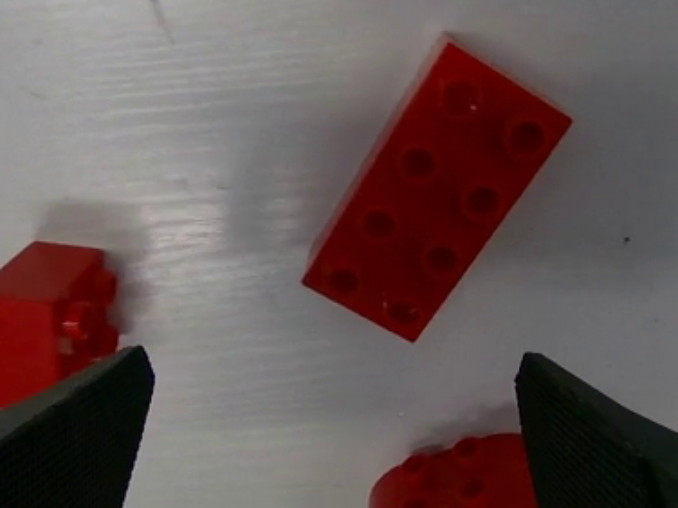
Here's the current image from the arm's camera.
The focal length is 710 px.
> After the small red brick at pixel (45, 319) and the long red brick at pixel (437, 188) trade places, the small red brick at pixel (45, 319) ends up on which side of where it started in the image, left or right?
right
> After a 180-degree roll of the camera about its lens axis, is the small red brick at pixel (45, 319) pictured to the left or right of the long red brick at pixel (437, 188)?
right
